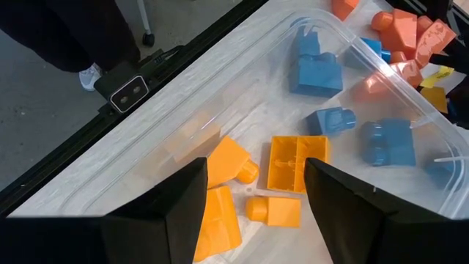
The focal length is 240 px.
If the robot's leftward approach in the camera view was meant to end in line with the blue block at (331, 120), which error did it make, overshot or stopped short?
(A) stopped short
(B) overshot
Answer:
B
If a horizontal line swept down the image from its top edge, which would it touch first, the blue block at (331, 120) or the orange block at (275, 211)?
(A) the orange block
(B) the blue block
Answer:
B
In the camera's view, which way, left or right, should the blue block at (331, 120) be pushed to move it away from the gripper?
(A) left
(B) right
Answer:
B
